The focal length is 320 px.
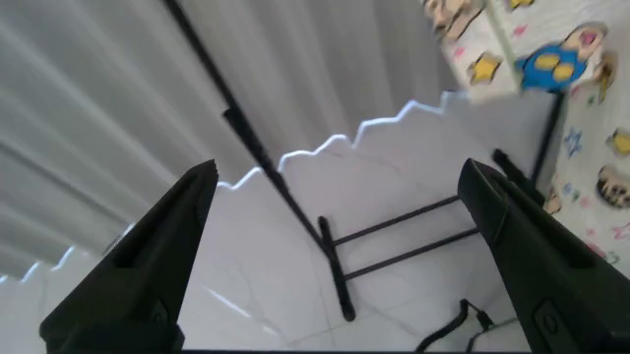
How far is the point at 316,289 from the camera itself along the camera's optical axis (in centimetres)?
111.3

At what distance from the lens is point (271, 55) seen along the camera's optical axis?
3.808ft

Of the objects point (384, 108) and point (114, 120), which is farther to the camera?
point (384, 108)

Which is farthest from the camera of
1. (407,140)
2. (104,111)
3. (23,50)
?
(407,140)

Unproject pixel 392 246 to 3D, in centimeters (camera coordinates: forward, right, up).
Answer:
(111.9, 28.0, -23.6)

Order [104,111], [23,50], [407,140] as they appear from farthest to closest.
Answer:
[407,140]
[104,111]
[23,50]

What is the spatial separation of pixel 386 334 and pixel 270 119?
0.926m

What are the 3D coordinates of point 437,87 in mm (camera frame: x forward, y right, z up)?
(1347, 531, 391)

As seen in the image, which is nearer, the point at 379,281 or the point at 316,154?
the point at 379,281

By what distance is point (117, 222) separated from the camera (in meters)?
1.514

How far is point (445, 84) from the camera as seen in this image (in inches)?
55.21

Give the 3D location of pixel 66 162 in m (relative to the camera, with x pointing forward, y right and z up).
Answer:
(1.221, -0.951, 0.064)

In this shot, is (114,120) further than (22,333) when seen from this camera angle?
No

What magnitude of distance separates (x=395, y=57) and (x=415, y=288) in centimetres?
86.9

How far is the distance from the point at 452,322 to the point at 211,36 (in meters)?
1.178

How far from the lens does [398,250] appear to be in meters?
1.106

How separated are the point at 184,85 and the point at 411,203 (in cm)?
94.5

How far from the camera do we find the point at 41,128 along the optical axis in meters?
1.103

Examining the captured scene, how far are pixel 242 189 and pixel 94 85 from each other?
711 millimetres

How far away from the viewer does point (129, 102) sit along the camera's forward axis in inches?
45.10

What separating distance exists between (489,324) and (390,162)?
674mm

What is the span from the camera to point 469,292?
96.3 centimetres

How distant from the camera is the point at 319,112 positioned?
139.6 centimetres
